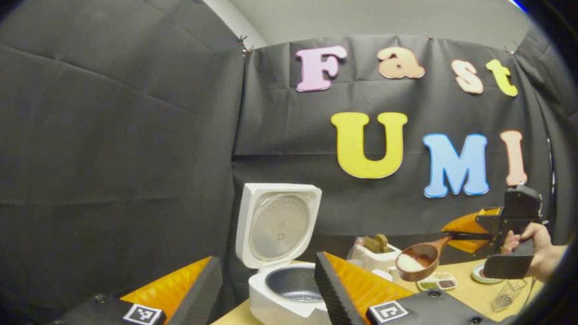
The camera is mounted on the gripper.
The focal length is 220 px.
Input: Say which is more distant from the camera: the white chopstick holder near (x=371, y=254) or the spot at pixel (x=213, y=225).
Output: the spot at pixel (x=213, y=225)
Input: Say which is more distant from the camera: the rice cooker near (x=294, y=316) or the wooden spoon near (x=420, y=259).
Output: the rice cooker
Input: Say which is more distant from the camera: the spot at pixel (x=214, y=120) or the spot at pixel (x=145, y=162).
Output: the spot at pixel (x=214, y=120)
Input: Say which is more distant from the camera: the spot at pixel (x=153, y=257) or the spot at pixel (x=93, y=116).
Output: the spot at pixel (x=153, y=257)
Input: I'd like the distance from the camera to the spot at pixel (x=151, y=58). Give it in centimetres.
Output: about 57.7cm
